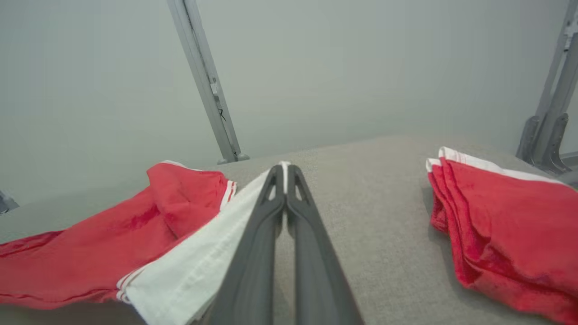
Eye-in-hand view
distance from camera to the spot at pixel (426, 127)? Round it. Use a full sentence. Answer: The range from the camera to the spot at pixel (426, 127) is 71 cm.
distance camera the spot at pixel (59, 51)
Round it. Use a full sentence. Answer: From where the picture was taken, the spot at pixel (59, 51) is about 61 cm away.
So how far is the spot at pixel (104, 18) from the spot at pixel (426, 127)? Round it. Use a full sentence. Answer: As the crow flies, the spot at pixel (104, 18) to the spot at pixel (426, 127) is 100 cm.
Identify whichever of the spot at pixel (144, 152) and the spot at pixel (104, 18) lies farther from the camera. Use a full sentence. Answer: When the spot at pixel (144, 152) and the spot at pixel (104, 18) are compared by camera distance, the farther is the spot at pixel (144, 152).
